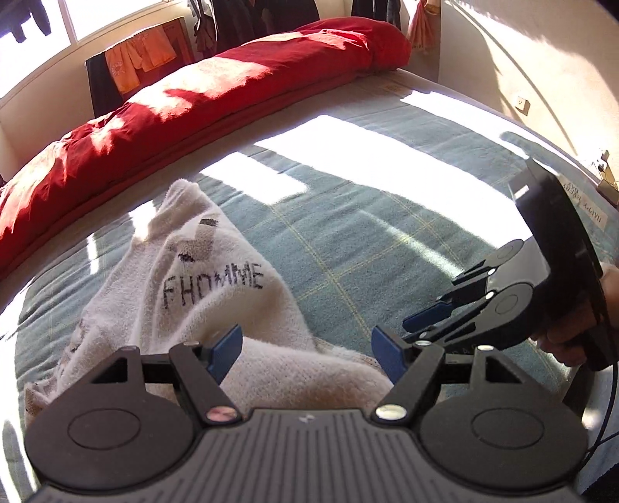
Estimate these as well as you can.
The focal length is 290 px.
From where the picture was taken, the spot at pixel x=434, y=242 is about 38 centimeters away.
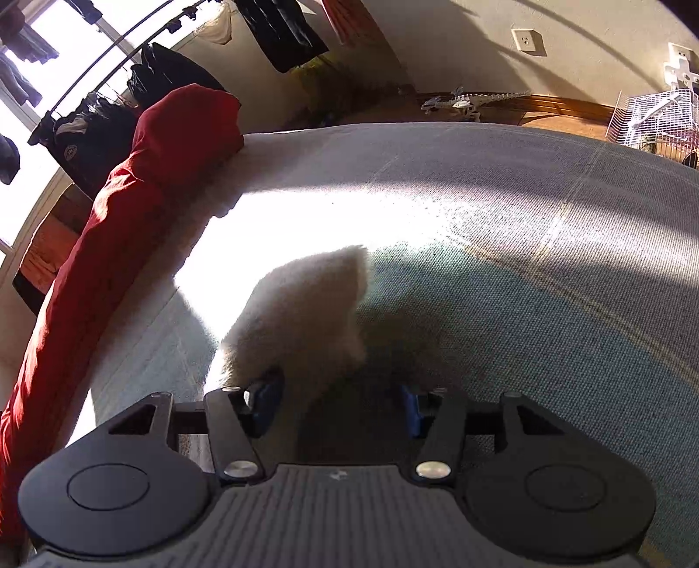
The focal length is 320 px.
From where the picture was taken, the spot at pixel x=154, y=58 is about 121 centimeters away.
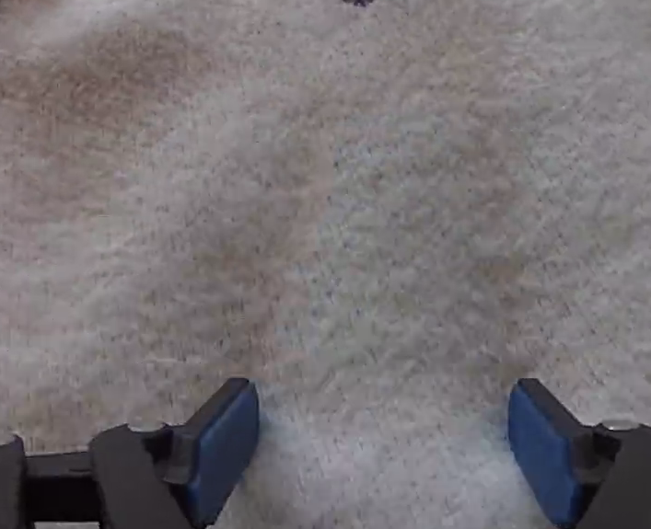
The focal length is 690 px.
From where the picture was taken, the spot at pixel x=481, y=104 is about 21 centimeters away.
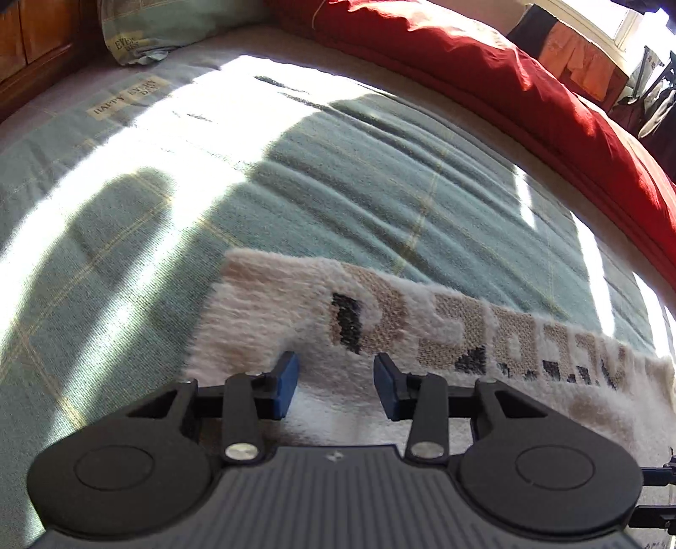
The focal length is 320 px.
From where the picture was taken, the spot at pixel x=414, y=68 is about 46 centimeters away.
